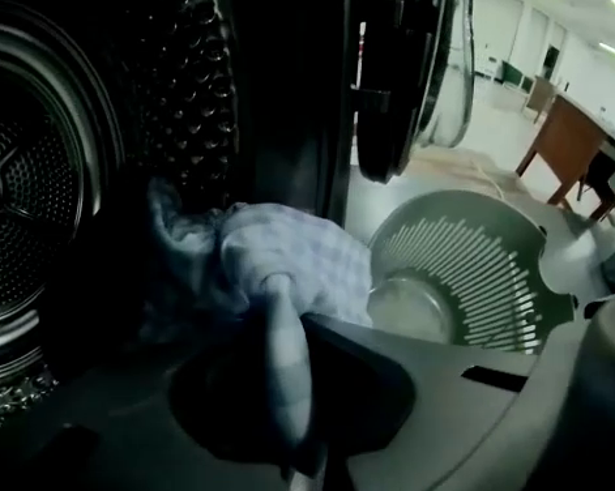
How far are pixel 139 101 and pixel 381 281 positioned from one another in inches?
24.86

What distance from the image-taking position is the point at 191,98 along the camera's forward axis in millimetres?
204

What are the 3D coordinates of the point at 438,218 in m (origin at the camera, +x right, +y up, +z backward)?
(0.220, 0.040, -0.306)

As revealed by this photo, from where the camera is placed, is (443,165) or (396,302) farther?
(443,165)

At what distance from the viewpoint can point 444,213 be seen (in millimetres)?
296

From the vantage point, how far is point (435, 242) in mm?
360

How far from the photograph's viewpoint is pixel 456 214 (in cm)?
29.4

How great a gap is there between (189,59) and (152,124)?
0.149 metres

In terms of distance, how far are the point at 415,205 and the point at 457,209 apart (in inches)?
3.70

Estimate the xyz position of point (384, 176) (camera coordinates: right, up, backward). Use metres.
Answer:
(0.102, 0.086, -0.242)

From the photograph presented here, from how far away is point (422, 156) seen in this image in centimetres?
92.9

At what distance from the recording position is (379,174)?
23.8cm

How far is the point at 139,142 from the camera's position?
0.871 ft

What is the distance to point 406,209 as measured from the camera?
0.254 metres

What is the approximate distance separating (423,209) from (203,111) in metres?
0.357

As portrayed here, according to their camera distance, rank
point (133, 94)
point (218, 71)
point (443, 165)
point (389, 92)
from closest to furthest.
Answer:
point (389, 92)
point (218, 71)
point (133, 94)
point (443, 165)

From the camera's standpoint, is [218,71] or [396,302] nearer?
[218,71]

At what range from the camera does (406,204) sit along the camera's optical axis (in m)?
0.242

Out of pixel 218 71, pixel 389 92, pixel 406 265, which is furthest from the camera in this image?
pixel 406 265

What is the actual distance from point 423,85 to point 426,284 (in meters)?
0.455

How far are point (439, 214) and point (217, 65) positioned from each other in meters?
0.390

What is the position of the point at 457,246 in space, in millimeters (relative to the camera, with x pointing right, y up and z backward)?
(294, -8, -348)

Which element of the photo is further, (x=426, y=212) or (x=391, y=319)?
(x=391, y=319)
